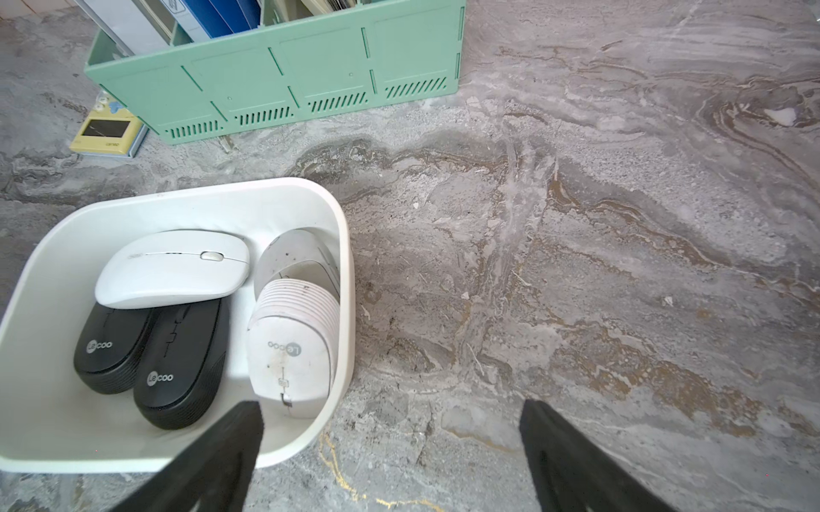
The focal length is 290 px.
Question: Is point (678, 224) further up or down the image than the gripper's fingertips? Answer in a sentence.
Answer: Point (678, 224) is further up in the image.

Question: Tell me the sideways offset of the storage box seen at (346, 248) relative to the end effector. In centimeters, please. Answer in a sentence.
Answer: Measured sideways from the fingers, the position of the storage box seen at (346, 248) is 3.2 centimeters to the left.

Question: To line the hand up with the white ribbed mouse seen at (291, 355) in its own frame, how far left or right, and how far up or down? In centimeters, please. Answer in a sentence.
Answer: The sideways and vertical offset from the gripper's axis to the white ribbed mouse seen at (291, 355) is 6.2 centimeters to the left and 4.1 centimeters down.

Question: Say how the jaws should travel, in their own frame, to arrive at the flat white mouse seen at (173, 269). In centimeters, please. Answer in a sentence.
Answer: The fingertips will meet the flat white mouse seen at (173, 269) after a gripper-frame move of 17.3 centimeters to the left, 2.3 centimeters down and 13.0 centimeters forward.

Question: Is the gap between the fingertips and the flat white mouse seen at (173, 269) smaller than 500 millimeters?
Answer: Yes.

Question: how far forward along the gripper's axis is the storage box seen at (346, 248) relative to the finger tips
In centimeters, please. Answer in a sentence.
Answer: Only counting the approach direction, the storage box seen at (346, 248) is forward of the fingertip plane by 10.2 centimeters.

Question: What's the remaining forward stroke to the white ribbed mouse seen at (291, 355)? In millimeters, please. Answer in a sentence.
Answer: To be level with the white ribbed mouse seen at (291, 355), the gripper must still advance 66 millimeters.

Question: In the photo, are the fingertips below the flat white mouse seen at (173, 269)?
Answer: Yes.

